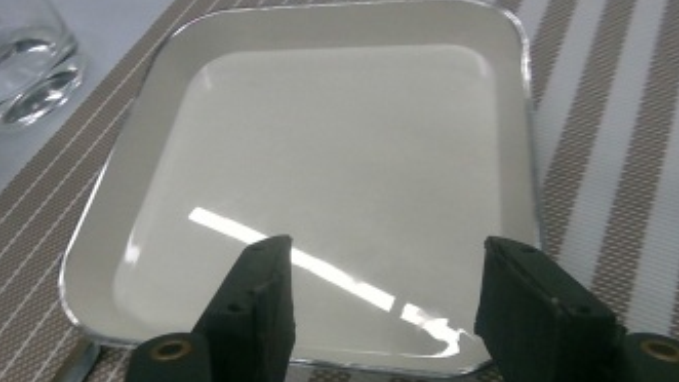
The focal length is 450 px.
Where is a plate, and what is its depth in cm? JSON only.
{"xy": [327, 128], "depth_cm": 18.2}
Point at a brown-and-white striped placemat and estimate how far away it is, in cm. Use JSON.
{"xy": [655, 64], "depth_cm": 17.3}
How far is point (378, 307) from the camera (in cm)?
14.4
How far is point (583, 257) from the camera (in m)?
0.142
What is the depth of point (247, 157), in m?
0.181
